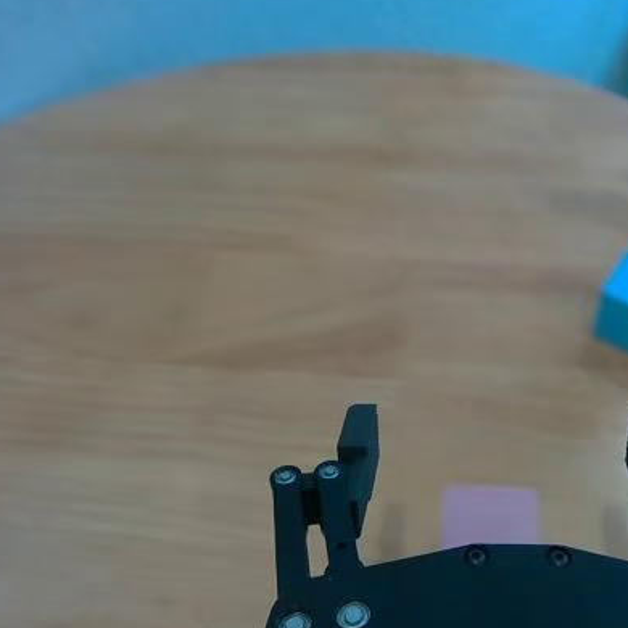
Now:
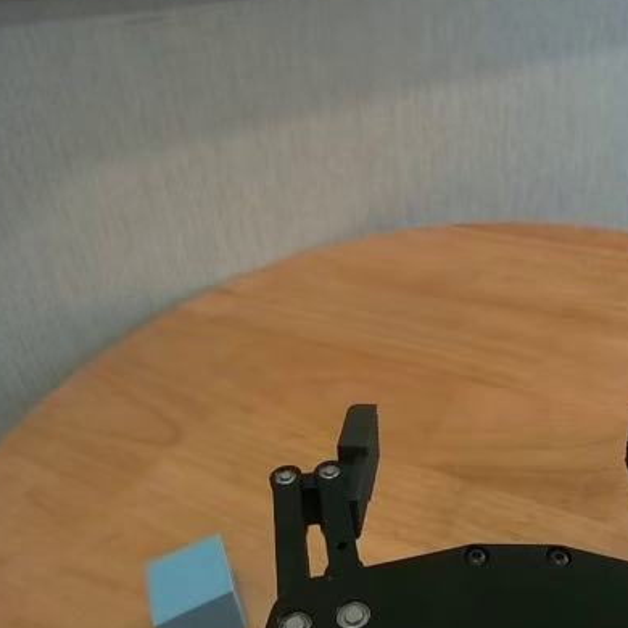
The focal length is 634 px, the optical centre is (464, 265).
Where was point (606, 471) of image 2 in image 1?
[392, 322]
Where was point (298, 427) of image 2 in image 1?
[5, 347]
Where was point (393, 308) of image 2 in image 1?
[125, 177]
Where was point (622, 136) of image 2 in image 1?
out of view
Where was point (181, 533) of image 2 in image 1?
out of view
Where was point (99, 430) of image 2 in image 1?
out of view
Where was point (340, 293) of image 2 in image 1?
[52, 169]
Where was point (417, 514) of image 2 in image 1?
[172, 419]
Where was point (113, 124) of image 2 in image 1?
out of view
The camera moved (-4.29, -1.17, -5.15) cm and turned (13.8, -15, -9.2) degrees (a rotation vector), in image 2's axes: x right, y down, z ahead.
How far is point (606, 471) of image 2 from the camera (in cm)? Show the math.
Same point in image 1: (392, 322)
Lens distortion: small
With the camera's turn undone = (392, 322) rotated by (-13.8, 15, 9.2) degrees = (538, 484)
Disparity in x = 538 - 606 = -68 px
Pixels from centre = 538 - 464 = 74 px
Depth = (focal length * move right - pixels from centre * move ahead) / disparity = (634 * (-4.29) - 74 * (-5.15)) / (-68) = (-2719.86 - (-381.1)) / (-68) = -2338.76 / (-68) = 34.4 cm
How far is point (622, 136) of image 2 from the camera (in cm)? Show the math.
Same point in image 1: out of view, so can't triangulate
Depth ~ 79.0 cm
